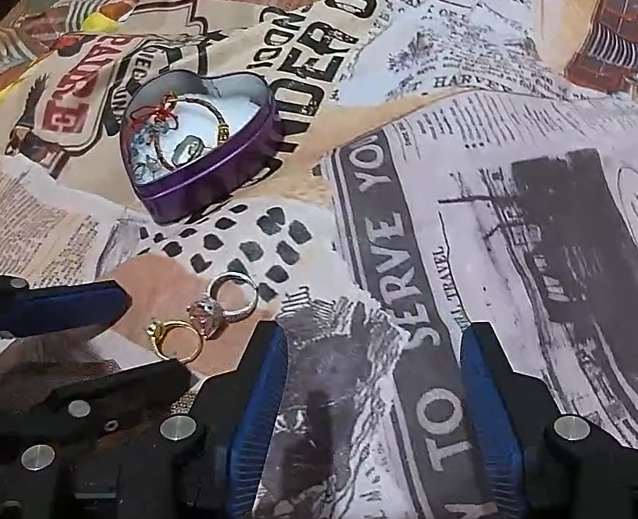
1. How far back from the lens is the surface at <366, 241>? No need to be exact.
Approx. 0.20 m
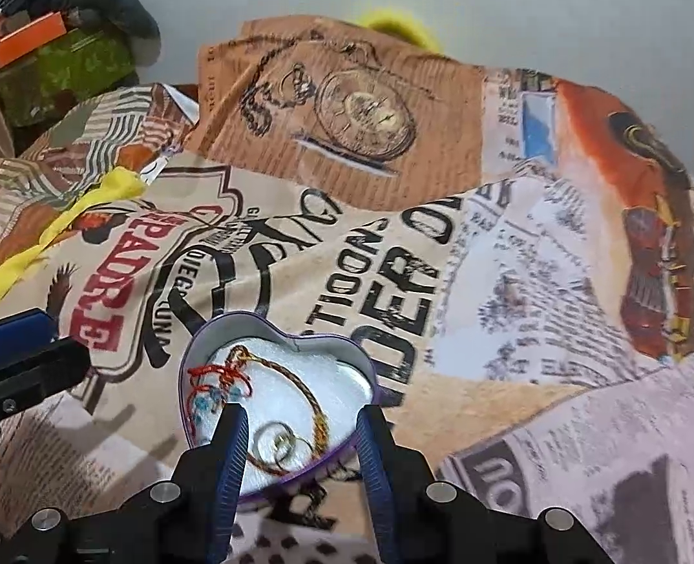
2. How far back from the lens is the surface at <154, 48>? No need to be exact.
Approx. 1.26 m
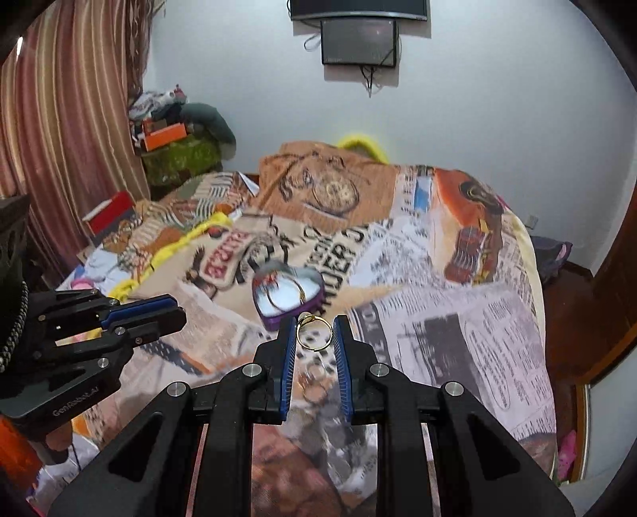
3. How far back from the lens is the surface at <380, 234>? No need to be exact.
Approx. 0.44 m
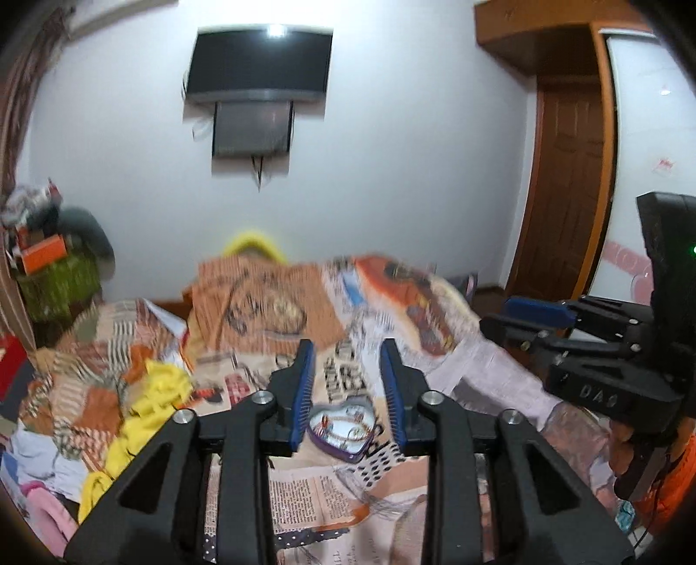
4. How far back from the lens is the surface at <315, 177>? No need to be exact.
Approx. 1.34 m
